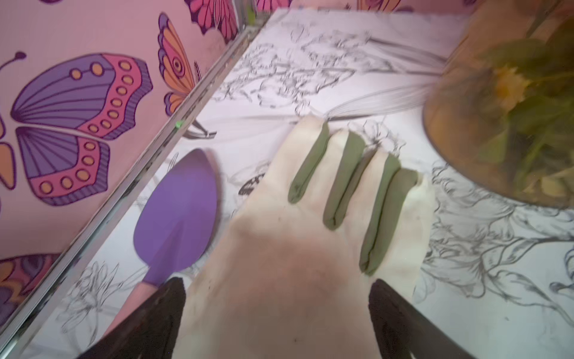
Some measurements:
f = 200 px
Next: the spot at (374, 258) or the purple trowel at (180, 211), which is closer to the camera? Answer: spot at (374, 258)
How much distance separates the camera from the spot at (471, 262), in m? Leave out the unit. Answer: 0.138
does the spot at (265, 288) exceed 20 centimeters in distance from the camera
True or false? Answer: false
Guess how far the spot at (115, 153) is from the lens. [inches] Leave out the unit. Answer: 10.2
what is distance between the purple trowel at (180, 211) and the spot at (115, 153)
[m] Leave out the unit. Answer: 0.162
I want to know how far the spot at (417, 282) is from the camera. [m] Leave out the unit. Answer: 0.137
